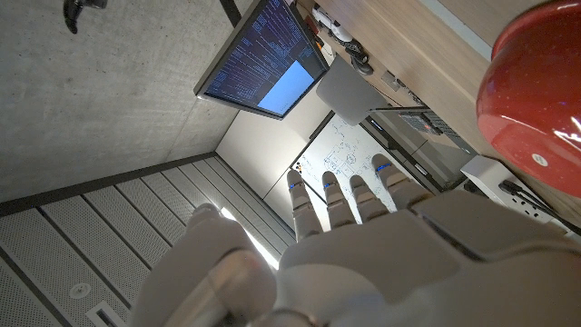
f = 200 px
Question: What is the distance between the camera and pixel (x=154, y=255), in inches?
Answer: 53.5

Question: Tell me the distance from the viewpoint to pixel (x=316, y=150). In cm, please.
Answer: 207.7

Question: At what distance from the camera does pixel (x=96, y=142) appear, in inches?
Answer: 48.2

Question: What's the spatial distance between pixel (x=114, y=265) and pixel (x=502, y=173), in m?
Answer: 1.714

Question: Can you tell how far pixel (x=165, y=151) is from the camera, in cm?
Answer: 188.0

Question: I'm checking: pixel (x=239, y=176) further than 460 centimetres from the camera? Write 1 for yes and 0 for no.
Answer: 0

